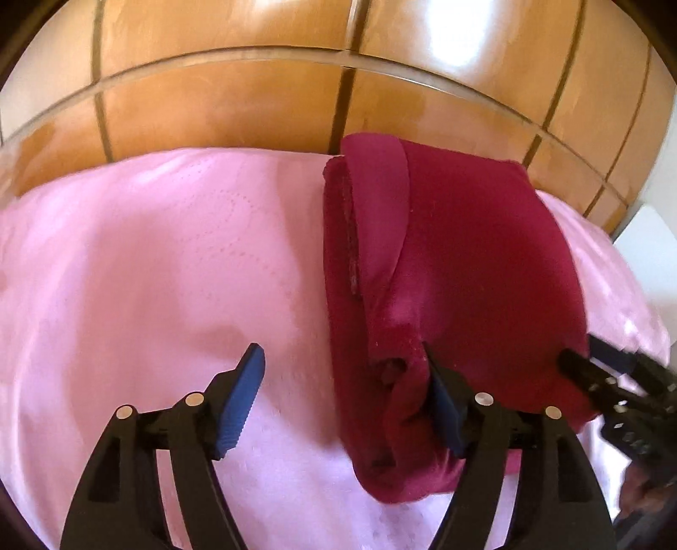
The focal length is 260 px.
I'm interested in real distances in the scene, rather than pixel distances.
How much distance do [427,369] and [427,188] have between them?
0.333 feet

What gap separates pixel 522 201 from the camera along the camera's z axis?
0.147 m

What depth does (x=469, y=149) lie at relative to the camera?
360mm

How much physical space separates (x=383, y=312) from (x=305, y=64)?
1.058ft

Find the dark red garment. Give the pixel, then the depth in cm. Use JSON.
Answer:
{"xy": [466, 262], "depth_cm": 11.7}

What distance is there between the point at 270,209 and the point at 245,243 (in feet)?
0.146

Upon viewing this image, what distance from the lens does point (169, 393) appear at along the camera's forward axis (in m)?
0.103

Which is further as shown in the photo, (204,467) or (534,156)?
(534,156)

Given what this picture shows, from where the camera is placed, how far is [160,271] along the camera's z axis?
0.149 metres

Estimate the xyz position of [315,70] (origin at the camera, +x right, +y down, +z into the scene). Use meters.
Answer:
(-0.029, -0.264, 0.252)

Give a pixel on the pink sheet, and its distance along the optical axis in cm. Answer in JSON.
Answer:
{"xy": [148, 262], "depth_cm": 15.1}

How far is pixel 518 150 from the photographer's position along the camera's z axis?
0.360m

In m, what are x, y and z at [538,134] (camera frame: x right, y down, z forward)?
(0.381, -0.276, 0.326)

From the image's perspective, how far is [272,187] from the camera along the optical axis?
0.753 feet

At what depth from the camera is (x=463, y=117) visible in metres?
0.316

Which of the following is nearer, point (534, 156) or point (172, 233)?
point (172, 233)

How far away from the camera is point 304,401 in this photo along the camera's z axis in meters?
0.116

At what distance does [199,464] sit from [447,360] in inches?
3.82

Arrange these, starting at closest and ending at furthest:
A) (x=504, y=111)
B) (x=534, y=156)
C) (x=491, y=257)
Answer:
(x=491, y=257) → (x=504, y=111) → (x=534, y=156)
